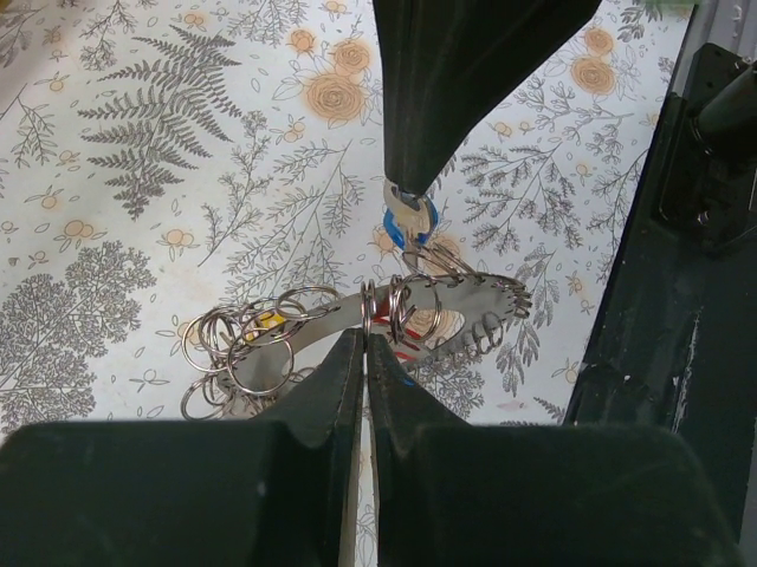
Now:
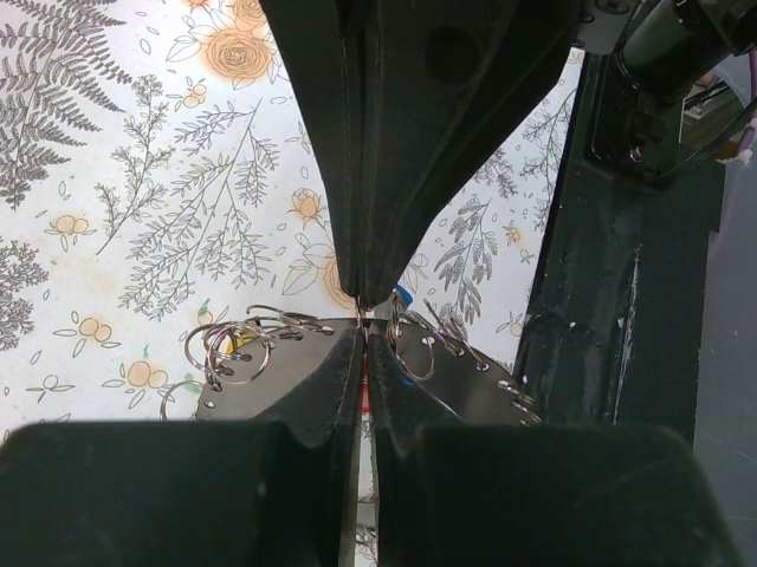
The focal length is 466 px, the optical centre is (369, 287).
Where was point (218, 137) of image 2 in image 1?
[311, 170]
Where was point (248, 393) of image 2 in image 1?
hidden
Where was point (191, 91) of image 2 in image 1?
[291, 127]
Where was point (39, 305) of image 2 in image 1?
[146, 306]
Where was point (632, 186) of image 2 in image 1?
[697, 248]
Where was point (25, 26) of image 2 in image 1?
[158, 63]
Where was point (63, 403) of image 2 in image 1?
[158, 395]
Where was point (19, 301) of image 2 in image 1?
[130, 301]
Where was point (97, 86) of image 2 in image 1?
[212, 118]
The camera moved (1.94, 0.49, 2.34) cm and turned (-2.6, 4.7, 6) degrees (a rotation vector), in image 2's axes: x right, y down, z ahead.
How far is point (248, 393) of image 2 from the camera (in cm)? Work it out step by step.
In image 1: hidden, so can't triangulate
Depth by eye ≈ 16.8 cm
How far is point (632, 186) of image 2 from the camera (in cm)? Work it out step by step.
In image 1: (697, 248)
Lens distortion: small
Corrected for the turn = (697, 248) rotated by (2.6, -4.7, -6) degrees = (638, 199)
Shift in y = 199 - 186 = 13 px
Pixels from centre = 199 - 287 = -88 px
Depth = (focal length × move down - pixels from centre × move ahead) / shift = (466 × 0.49 - (-88) × 2.34) / 13 = (228.34 - (-205.92)) / 13 = 434.26 / 13 = 33.4 cm
